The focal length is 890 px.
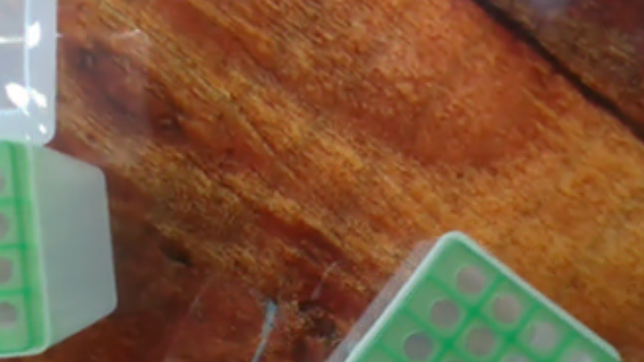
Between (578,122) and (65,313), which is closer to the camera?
(65,313)

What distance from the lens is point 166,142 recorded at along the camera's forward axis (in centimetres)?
48.6

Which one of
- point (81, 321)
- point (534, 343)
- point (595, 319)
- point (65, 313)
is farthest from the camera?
point (595, 319)

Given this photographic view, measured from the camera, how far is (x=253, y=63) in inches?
19.19

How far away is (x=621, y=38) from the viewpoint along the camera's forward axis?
1.586 feet

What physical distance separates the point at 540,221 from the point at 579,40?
0.10 metres

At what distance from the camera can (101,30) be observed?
0.49m

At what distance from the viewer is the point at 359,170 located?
482mm

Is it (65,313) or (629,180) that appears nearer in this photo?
(65,313)

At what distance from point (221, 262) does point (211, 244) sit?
0.01 m

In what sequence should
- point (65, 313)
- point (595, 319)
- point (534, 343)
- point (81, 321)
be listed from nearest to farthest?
point (534, 343) < point (65, 313) < point (81, 321) < point (595, 319)

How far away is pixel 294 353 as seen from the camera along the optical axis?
0.48m

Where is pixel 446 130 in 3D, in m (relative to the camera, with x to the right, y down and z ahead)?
(0.067, -0.027, 0.482)

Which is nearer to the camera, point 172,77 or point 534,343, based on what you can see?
point 534,343

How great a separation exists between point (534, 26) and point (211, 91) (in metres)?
0.18

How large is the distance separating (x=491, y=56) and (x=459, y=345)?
0.20 m

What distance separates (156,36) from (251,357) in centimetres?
18.1

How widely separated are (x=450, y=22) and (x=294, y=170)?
0.381 feet

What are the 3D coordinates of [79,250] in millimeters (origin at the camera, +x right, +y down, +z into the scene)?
(-111, 32, 409)

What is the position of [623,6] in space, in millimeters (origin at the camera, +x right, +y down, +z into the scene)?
(163, -94, 484)

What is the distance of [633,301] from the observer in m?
0.47

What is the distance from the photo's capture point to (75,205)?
41.0cm

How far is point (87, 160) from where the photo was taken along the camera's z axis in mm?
486
